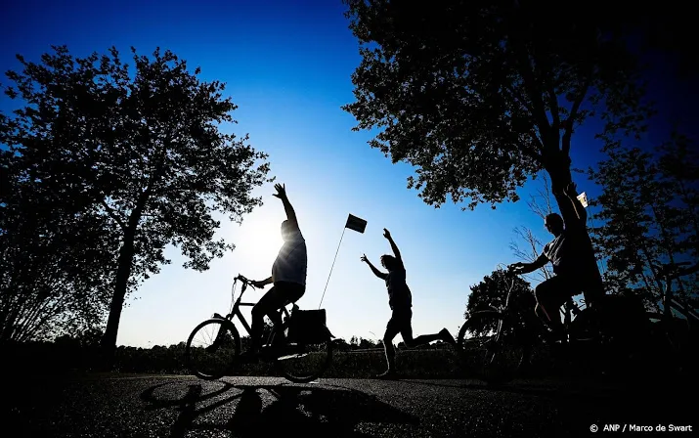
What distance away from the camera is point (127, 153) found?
48.1ft

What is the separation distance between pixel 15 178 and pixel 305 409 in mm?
15189

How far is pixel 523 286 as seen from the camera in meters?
38.9

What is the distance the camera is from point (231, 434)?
7.43 feet

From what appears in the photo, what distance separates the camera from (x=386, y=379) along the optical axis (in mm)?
6625

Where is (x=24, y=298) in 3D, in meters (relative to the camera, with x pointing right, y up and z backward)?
(-9.21, -2.26, -8.64)

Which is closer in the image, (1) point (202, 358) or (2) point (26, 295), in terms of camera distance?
(2) point (26, 295)

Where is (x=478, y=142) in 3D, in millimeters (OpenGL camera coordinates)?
(5918, 3520, -13969)

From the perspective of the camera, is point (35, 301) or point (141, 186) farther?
point (141, 186)

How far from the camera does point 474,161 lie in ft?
46.4

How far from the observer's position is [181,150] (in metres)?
16.4

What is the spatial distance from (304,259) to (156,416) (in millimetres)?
2901

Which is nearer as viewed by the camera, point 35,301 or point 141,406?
point 141,406

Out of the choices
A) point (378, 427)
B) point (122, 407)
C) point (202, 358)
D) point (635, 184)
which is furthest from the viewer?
point (635, 184)

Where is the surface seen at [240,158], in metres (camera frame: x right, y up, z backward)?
(-6.40, 3.52, -17.81)

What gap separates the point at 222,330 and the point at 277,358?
1.18 meters

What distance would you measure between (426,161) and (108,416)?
15.2 m

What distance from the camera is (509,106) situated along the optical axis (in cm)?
1388

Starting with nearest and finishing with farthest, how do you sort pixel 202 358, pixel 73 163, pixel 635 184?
pixel 202 358 < pixel 73 163 < pixel 635 184

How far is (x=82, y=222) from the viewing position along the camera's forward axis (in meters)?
13.6

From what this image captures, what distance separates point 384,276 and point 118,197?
47.6ft

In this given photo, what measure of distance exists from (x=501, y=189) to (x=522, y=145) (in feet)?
10.2

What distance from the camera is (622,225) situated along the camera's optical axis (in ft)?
54.0
